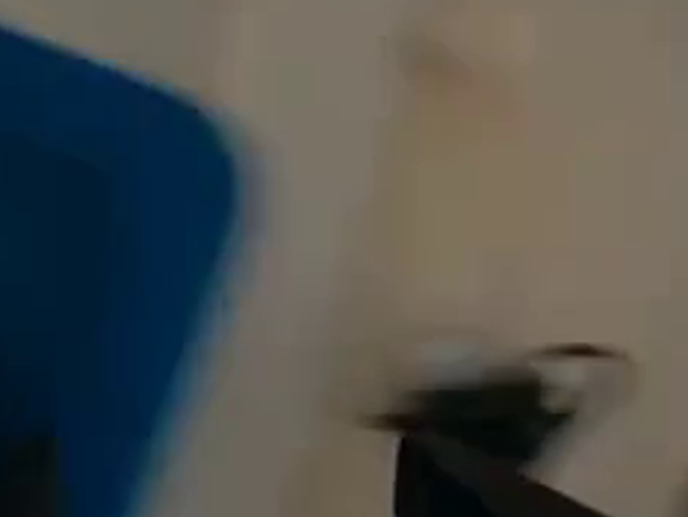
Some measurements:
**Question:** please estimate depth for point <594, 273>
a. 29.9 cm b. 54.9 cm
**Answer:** a

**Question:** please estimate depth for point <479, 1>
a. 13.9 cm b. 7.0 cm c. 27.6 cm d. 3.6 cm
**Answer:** c

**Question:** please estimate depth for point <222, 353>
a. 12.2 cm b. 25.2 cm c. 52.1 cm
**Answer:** b

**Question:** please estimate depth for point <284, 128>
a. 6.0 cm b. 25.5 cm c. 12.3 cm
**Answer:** b

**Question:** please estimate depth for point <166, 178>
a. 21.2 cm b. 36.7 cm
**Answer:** a

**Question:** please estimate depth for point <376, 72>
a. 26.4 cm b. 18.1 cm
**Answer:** a

